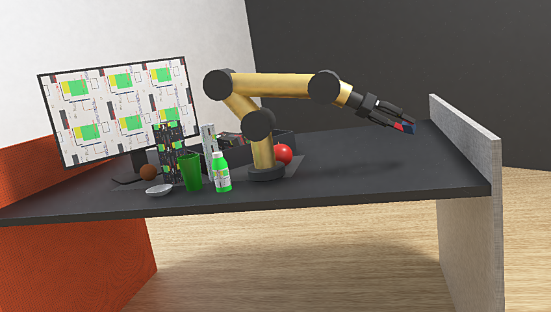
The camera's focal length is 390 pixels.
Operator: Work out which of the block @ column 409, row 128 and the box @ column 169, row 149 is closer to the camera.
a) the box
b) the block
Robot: b) the block
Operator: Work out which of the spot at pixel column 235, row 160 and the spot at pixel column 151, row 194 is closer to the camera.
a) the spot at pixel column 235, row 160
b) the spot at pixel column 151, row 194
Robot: b) the spot at pixel column 151, row 194
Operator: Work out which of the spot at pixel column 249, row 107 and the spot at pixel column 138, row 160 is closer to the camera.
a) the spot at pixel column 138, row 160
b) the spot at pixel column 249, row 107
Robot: b) the spot at pixel column 249, row 107
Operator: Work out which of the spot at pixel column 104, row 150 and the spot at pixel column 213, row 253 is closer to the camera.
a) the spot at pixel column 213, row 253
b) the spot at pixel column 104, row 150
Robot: b) the spot at pixel column 104, row 150
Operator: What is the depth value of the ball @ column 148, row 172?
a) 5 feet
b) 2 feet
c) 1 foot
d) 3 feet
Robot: a) 5 feet
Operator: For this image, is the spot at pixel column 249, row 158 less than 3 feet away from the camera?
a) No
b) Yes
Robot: a) No
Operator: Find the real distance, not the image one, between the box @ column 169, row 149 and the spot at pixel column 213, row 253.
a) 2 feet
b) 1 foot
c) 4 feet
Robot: c) 4 feet
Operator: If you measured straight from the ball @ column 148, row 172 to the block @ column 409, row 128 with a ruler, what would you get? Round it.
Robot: 3 feet.
